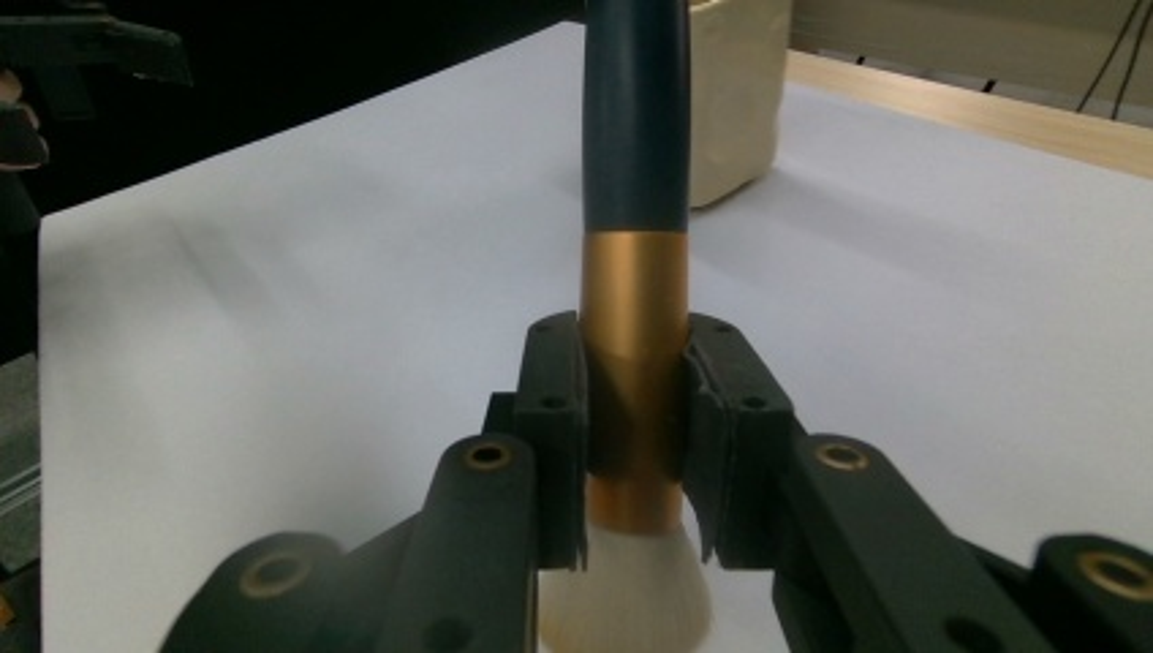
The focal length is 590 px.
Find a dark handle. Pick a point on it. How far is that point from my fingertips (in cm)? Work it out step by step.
Where the fingertips would meet: pixel (622, 360), depth ~ 11.2 cm
Dark handle: pixel (634, 115), depth ~ 7.5 cm
Ahead = object depth - fingertip depth = 7.5 - 11.2 = -3.7 cm
Right of the fingertips ~ -0.1 cm
Down from the fingertips ~ -3.3 cm
Total distance = sqrt(ahead**2 + right**2 + down**2) = sqrt((-3.7)**2 + (-0.1)**2 + (-3.3)**2) = 5.0 cm
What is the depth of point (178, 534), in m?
0.22
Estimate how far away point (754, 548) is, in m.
0.07
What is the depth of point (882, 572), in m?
0.05
